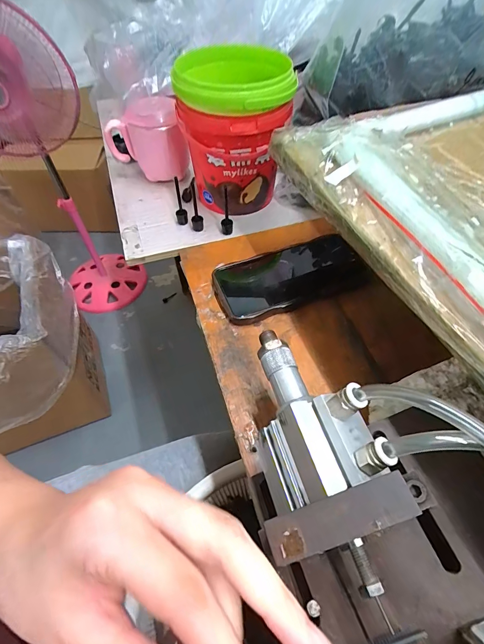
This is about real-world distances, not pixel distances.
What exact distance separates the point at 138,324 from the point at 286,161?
3.432 feet

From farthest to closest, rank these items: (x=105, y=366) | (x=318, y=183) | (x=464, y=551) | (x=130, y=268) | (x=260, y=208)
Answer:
1. (x=130, y=268)
2. (x=105, y=366)
3. (x=260, y=208)
4. (x=318, y=183)
5. (x=464, y=551)

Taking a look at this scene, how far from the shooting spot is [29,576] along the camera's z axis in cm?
12.6

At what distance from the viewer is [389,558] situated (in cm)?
19.7

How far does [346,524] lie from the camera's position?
0.504 ft

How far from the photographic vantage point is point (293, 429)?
196mm

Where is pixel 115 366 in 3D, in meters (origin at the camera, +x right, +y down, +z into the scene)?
(-0.438, 0.153, 1.166)

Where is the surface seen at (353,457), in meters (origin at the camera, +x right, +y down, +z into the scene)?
(0.059, 0.073, 0.179)

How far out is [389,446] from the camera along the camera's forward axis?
169 mm

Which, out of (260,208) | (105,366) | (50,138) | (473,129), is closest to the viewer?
(473,129)

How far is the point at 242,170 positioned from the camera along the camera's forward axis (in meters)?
0.40

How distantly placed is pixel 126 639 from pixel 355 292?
12.72 inches

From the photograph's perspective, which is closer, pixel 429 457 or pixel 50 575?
pixel 50 575

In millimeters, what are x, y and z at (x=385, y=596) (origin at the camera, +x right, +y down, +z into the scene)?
(81, 155, 189)

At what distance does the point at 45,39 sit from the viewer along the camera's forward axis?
66.6 cm

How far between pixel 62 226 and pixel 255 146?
143.5 cm

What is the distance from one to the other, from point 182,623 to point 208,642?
0.01 meters

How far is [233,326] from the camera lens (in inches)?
13.51

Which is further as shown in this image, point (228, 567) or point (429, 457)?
point (429, 457)

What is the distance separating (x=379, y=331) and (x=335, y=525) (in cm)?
22.0

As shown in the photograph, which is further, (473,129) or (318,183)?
(473,129)

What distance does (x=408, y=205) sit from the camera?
21.7 cm

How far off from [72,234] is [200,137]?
1.43m
